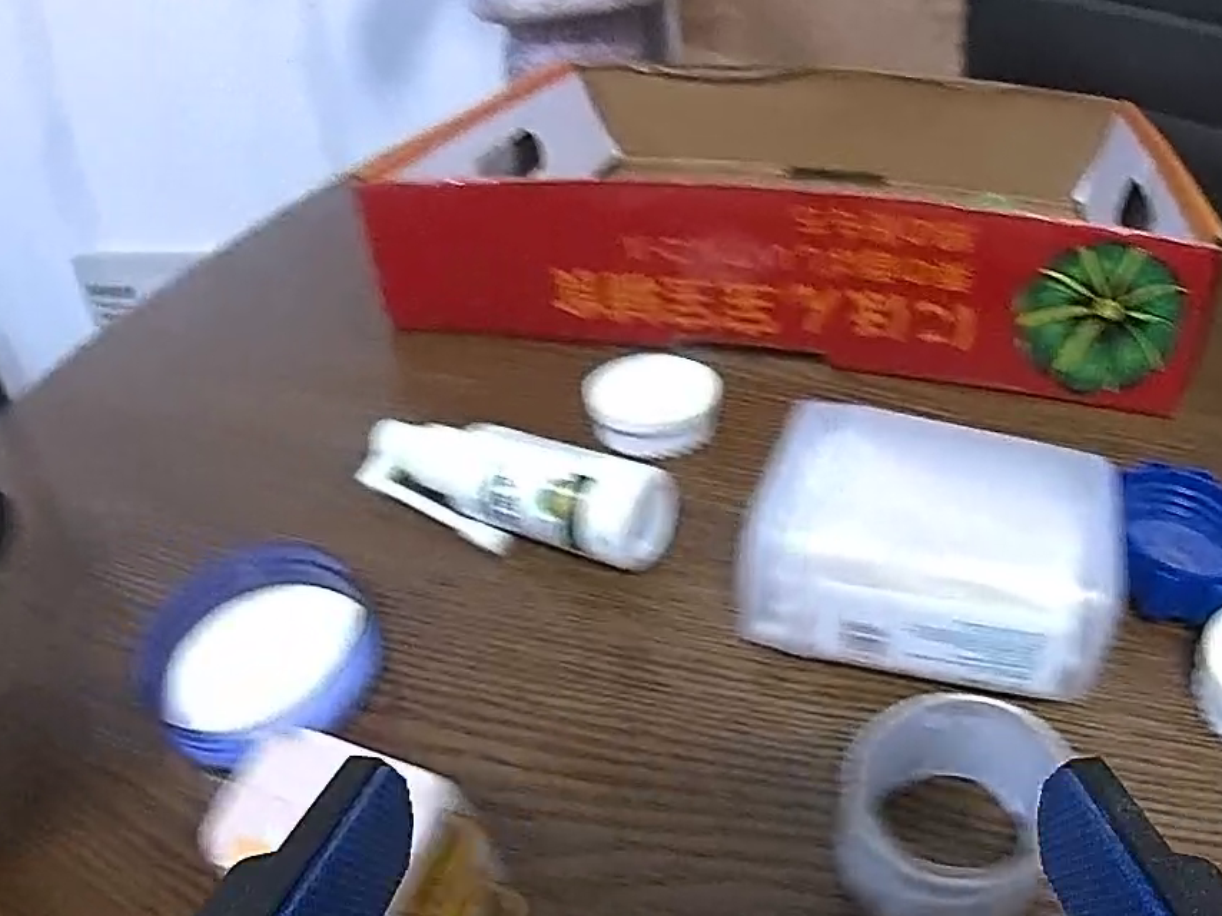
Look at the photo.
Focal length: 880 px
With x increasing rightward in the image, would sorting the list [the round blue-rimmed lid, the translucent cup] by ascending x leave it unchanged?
Yes
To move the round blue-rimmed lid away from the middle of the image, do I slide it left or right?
Left
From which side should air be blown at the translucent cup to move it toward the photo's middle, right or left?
Right
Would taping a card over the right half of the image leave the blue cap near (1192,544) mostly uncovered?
No
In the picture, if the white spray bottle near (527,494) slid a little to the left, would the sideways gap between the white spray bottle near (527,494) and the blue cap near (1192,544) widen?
Yes
